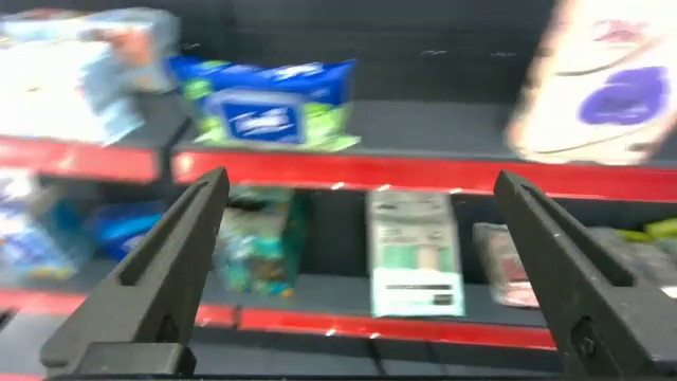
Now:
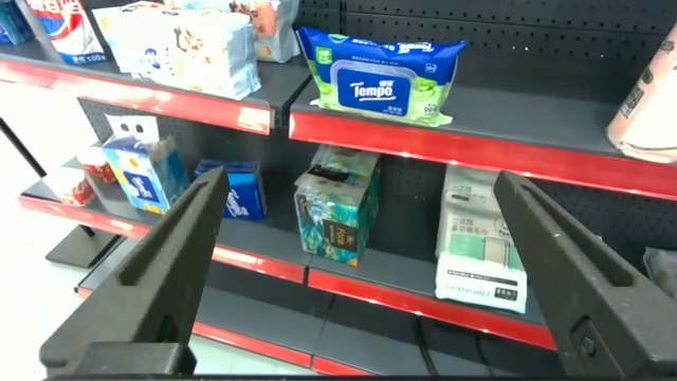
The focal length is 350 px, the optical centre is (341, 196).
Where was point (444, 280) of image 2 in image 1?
[383, 296]
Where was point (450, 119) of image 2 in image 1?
[357, 139]
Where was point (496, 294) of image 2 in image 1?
[435, 302]
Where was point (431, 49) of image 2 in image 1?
[320, 69]
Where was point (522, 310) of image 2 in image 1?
[460, 313]
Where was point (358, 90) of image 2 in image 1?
[248, 121]
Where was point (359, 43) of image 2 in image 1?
[239, 71]
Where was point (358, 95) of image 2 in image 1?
[249, 127]
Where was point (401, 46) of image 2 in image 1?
[288, 69]
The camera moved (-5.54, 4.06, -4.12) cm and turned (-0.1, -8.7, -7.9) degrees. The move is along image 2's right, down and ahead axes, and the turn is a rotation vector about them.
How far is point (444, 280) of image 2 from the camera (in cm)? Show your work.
In image 1: (383, 296)
Lens distortion: small
Corrected for the turn = (383, 296) rotated by (0.1, 8.7, 7.9) degrees = (423, 307)
Shift in y = 307 − 280 = 27 px
Pixels from centre = 307 − 196 = 111 px
Depth = (focal length × move down − pixels from centre × move ahead) / shift = (350 × 4.06 − 111 × (-4.12)) / 27 = (1421 − (-457.32)) / 27 = 1878.32 / 27 = 69.6 cm
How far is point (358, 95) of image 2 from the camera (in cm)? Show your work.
In image 1: (249, 127)
Lens distortion: small
Corrected for the turn = (249, 127) rotated by (0.1, 8.7, 7.9) degrees = (314, 120)
Shift in x = 314 − 358 = -44 px
Pixels from centre = 314 − 341 = -27 px
Depth = (focal length × move right − pixels from centre × move ahead) / shift = (350 × (-5.54) − (-27) × (-4.12)) / (-44) = (-1939 − 111.24) / (-44) = -2050.24 / (-44) = 46.6 cm
